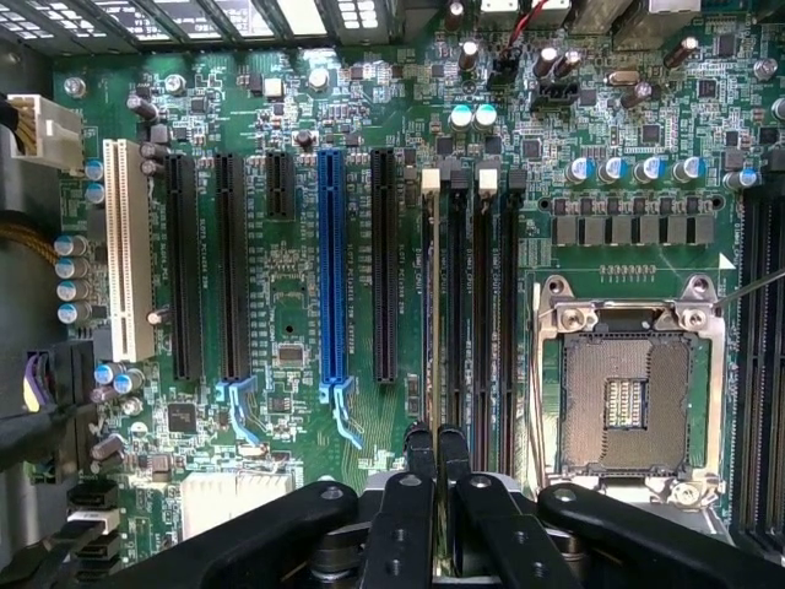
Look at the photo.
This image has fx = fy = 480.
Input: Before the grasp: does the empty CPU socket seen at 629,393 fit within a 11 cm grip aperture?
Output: Yes
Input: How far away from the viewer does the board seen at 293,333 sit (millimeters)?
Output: Depth: 199 mm.
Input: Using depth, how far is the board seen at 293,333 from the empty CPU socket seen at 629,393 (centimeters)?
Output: They're about 13.8 cm apart.
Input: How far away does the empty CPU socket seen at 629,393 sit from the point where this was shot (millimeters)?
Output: Somewhere near 192 mm.
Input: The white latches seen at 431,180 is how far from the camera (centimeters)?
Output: Roughly 17.3 cm from the viewpoint.
